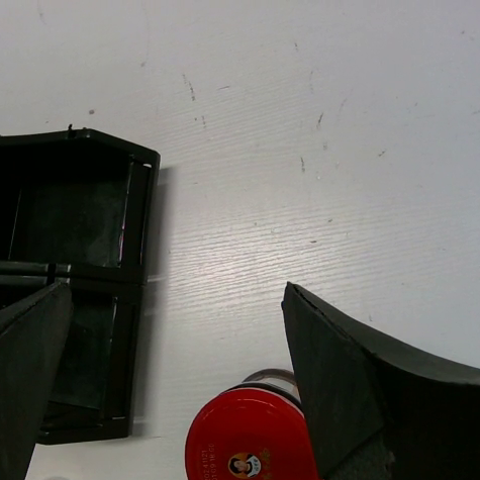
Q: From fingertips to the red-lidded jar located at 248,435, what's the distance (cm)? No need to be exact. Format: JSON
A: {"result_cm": 9}
